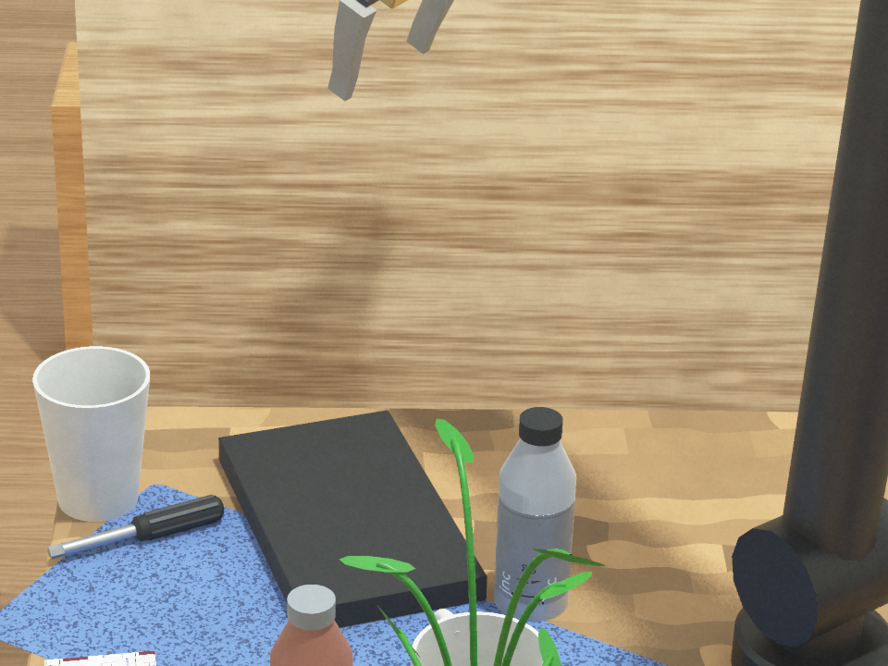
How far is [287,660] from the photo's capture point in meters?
1.54

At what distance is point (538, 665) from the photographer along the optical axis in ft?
5.30

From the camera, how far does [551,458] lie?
1.70 meters

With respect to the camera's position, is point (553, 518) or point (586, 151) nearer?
point (553, 518)

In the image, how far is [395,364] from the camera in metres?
2.23

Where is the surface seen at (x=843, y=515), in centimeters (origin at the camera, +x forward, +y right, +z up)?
(161.2, 26.0, -11.9)

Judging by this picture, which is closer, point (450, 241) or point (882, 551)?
point (882, 551)

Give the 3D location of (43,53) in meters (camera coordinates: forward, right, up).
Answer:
(4.163, -0.674, 0.472)

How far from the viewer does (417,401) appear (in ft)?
7.40

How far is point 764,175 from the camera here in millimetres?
2145

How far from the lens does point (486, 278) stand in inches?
86.25

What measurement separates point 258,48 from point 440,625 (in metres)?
0.64

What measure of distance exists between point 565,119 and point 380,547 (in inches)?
19.23

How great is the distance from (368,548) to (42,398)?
261mm

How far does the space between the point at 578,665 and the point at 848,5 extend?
66.0cm

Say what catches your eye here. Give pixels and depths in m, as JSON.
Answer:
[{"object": "screwdriver", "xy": [150, 525], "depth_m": 1.819}, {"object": "bottle", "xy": [535, 514], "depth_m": 1.711}]

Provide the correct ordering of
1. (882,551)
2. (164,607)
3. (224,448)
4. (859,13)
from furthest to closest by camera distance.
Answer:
(224,448) → (164,607) → (882,551) → (859,13)

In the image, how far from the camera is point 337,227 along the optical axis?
2160mm
